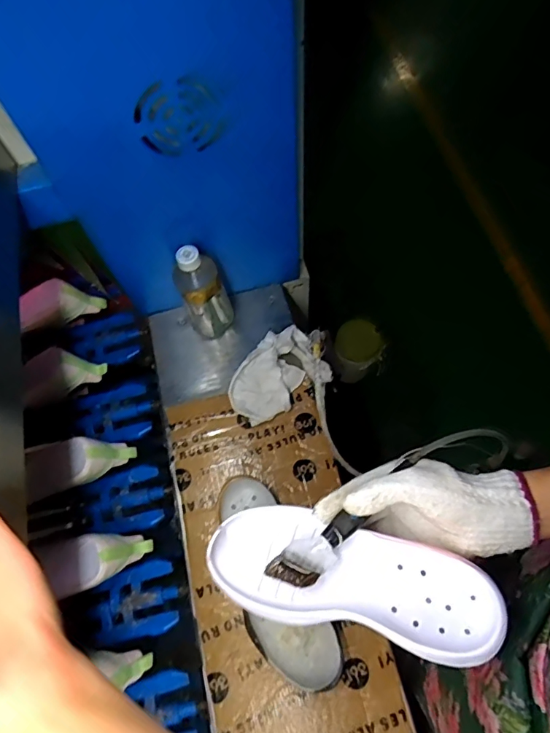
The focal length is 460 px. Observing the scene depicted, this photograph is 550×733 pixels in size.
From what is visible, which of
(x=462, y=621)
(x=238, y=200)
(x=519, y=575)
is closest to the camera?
(x=462, y=621)

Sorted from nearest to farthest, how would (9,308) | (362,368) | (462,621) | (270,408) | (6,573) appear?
(6,573)
(462,621)
(9,308)
(270,408)
(362,368)

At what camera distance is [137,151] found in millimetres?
517

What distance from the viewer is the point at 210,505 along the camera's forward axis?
65.3 cm

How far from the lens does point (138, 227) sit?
61.3 cm

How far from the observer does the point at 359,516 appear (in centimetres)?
37.9

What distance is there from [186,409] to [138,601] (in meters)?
0.273

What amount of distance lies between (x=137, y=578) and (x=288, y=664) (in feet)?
0.796

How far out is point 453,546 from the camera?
37.2 cm

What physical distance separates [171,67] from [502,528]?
516mm

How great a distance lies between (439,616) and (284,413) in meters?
0.375

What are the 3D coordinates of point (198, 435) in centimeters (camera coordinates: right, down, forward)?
(-11.5, 10.3, 69.1)

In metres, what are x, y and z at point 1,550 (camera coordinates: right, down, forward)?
(-0.155, 0.105, 0.263)

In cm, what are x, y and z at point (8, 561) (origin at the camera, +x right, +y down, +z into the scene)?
(-15.1, 11.0, 26.2)

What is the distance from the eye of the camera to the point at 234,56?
0.443 m

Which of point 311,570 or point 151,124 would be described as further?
point 151,124

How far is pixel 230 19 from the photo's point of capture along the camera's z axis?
0.414 meters

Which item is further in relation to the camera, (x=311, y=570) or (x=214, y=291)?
(x=214, y=291)

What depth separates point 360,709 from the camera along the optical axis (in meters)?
0.547

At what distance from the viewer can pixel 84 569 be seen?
1.915ft

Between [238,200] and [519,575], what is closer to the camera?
[519,575]

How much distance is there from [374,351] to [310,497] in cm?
26.1

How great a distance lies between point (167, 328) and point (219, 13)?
0.454 metres
